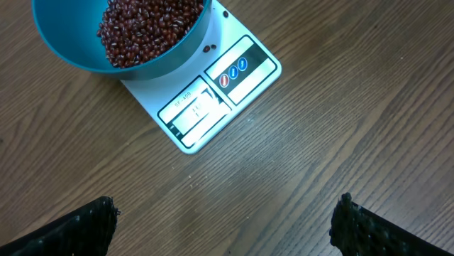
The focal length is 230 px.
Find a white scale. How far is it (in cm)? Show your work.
Location: (194, 99)
Endpoints: (155, 120), (252, 34)
Size in pixels = √((252 - 155)² + (120 - 34)²) = 130 px
True size ≈ 15.0 cm
Depth = focal length × true size / size in pixels = 230 × 15.0 / 130 = 26.5 cm
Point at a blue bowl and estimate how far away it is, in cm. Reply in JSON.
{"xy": [68, 18], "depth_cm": 23.3}
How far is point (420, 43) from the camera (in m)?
0.272
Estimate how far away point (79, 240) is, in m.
0.073
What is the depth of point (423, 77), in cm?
26.5
